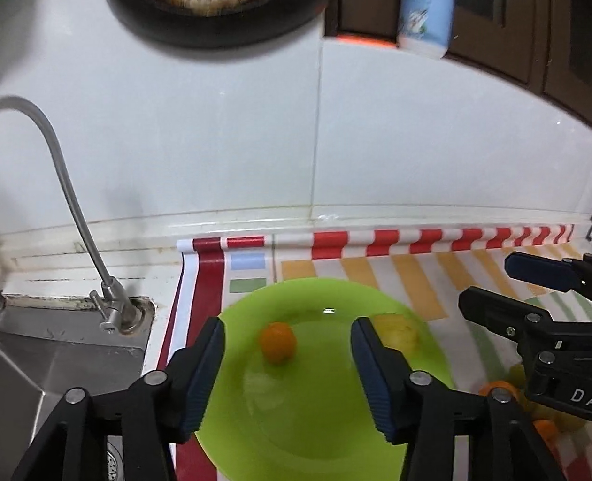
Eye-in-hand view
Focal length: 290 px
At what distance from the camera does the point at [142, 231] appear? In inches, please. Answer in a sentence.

In this image, the depth of the point at [142, 231] is roughly 12.4 inches.

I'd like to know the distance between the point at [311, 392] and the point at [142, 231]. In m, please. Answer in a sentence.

A straight line from the point at [311, 392] to the point at [142, 231] would be 0.263 metres long.

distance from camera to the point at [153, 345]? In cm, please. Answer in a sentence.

The distance between the lens and the point at [153, 345] is 24.4 centimetres.

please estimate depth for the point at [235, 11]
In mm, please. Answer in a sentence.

The point at [235, 11] lies at roughly 170 millimetres from the camera.

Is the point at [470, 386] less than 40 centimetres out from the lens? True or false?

True.

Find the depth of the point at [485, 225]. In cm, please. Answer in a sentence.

In this image, the depth of the point at [485, 225] is roughly 36.5 centimetres.

